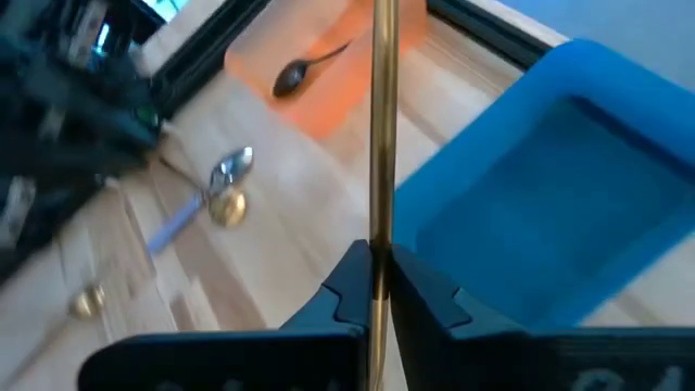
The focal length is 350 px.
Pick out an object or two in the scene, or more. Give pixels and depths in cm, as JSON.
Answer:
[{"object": "thin gold metal spoon", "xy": [382, 130], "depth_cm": 9.6}, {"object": "dark spoon", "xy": [290, 78], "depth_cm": 35.9}]

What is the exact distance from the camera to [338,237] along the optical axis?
1.035 feet

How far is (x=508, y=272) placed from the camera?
0.254 metres

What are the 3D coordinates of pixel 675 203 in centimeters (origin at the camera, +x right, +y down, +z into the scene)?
(20.7, 0.5, 22.5)

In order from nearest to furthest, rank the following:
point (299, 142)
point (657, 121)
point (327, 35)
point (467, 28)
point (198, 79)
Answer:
point (657, 121)
point (467, 28)
point (299, 142)
point (327, 35)
point (198, 79)

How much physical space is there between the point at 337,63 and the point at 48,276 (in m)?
0.471

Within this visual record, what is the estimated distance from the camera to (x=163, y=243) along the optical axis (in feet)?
1.296

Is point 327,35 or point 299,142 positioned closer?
point 299,142

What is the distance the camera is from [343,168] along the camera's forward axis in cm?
33.5

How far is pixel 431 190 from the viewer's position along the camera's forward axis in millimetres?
256

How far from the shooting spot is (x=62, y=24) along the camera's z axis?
22.5 cm

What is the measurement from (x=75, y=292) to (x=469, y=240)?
46.8 centimetres

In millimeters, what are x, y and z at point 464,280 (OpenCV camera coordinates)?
(83, 64, 264)

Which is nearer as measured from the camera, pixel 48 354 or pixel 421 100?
pixel 421 100

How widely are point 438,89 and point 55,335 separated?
0.519 metres

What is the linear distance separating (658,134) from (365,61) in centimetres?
23.2

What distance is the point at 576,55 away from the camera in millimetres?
227

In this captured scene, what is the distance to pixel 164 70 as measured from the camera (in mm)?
468
